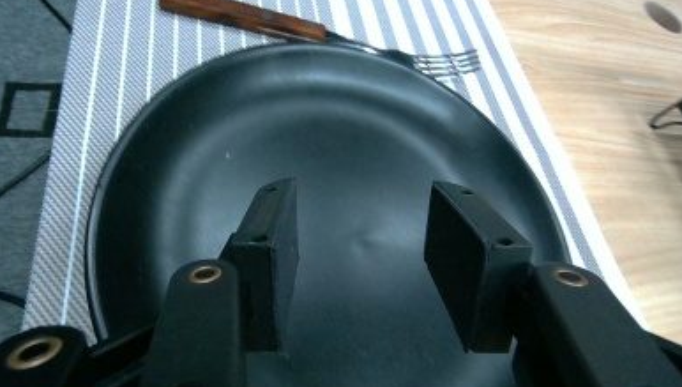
How much distance lies between the black plate seen at (x=334, y=112) and the fork seen at (x=246, y=15), point to point?
=> 3.3 inches
If I'm looking through this camera, how far away is the fork seen at (x=246, y=15)?
=> 9.0 inches
How much deeper does the point at (x=626, y=29) sit in the image than the grey striped placemat seen at (x=129, y=59)?
=> 7.5 inches
From the camera, how far is the black plate seen at (x=334, y=112)?
=> 8.4 inches
distance camera the point at (x=186, y=18)
=> 9.0 inches
What depth would a depth sensor at the camera report for the point at (x=103, y=103)?
=> 7.3 inches
ok so the point at (x=370, y=265) and the point at (x=509, y=68), which one is further away from the camera in this shot
=> the point at (x=509, y=68)
